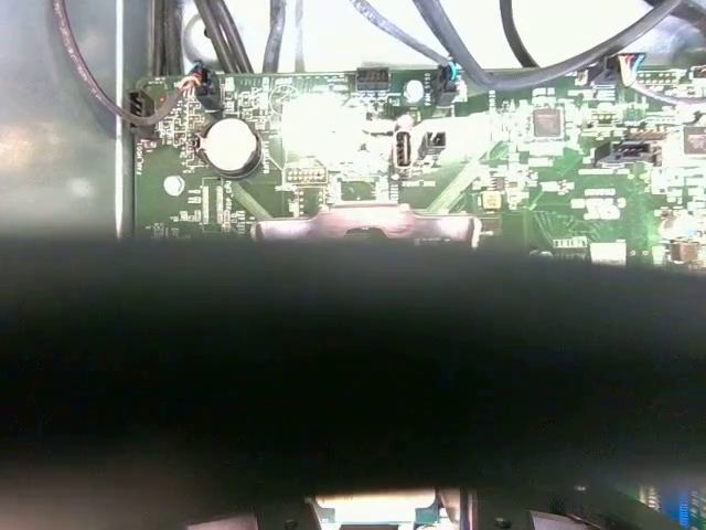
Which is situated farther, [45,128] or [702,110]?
[702,110]

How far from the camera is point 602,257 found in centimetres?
16.7

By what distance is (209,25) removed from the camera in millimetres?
183

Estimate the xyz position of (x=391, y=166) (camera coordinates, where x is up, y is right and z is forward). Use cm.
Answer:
(4.0, 1.6, 17.0)

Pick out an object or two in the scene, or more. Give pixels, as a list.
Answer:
- silver metal strip [364,226]

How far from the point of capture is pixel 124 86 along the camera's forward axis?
16.6cm

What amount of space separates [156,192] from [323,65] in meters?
0.087

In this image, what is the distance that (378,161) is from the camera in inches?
6.70

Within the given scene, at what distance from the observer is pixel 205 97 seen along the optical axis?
0.534 ft

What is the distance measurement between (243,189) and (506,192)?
102 mm

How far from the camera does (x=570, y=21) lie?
7.10 inches

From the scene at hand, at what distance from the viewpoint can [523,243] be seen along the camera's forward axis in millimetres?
168

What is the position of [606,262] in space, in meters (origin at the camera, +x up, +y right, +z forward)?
(0.003, 0.099, 0.168)

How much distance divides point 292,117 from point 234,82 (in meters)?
0.027

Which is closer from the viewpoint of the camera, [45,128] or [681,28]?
[45,128]

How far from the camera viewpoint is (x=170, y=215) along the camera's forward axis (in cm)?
17.1

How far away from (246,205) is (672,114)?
170 millimetres
